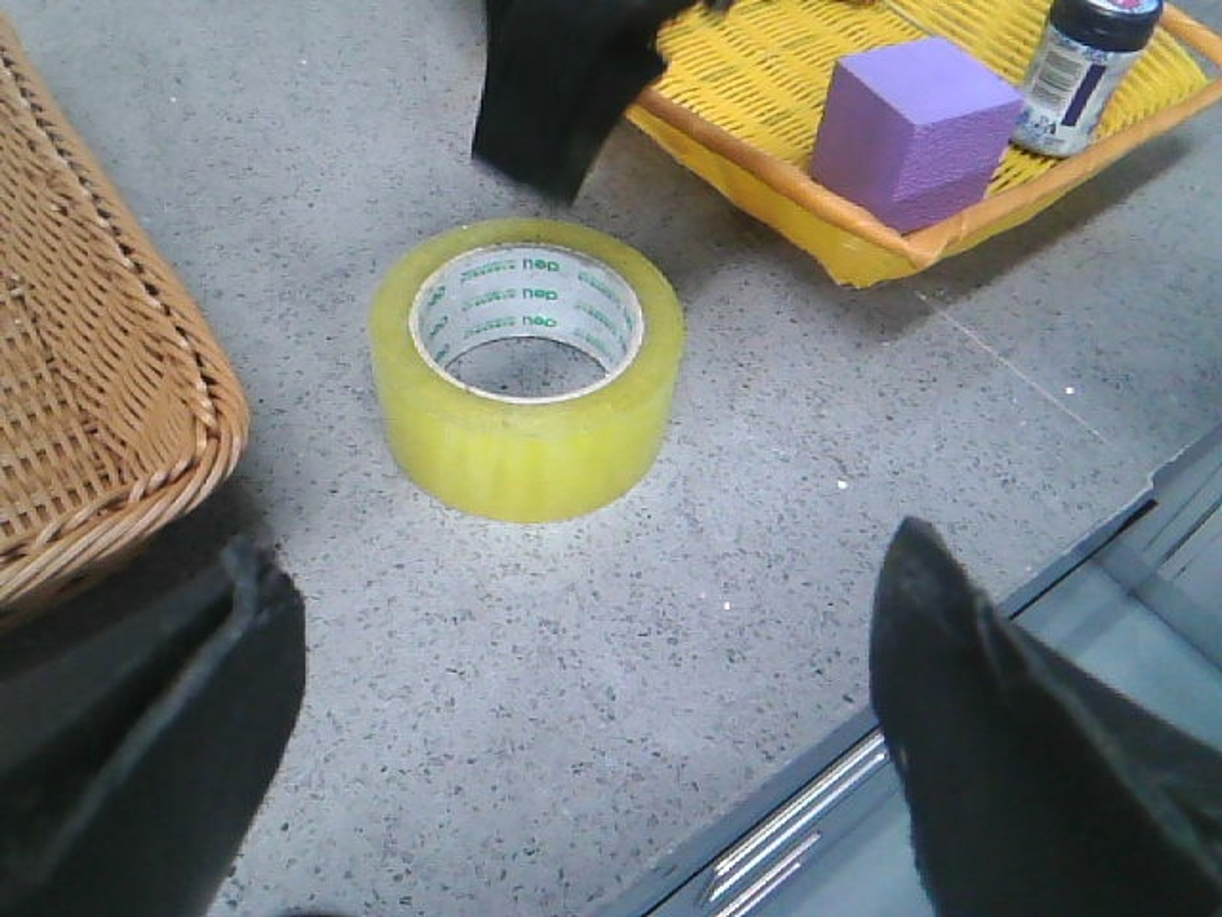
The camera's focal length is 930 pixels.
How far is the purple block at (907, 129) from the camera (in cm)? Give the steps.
True span ≈ 8.4 cm
Edges: (827, 92), (995, 170)
Apparent span = √((995 - 827)² + (170 - 92)²) = 185 px
Depth = focal length · true span / apparent span = 930 · 8.4 / 185 = 42.2 cm
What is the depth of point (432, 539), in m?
0.323
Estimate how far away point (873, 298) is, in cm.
41.9
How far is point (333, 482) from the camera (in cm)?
33.5
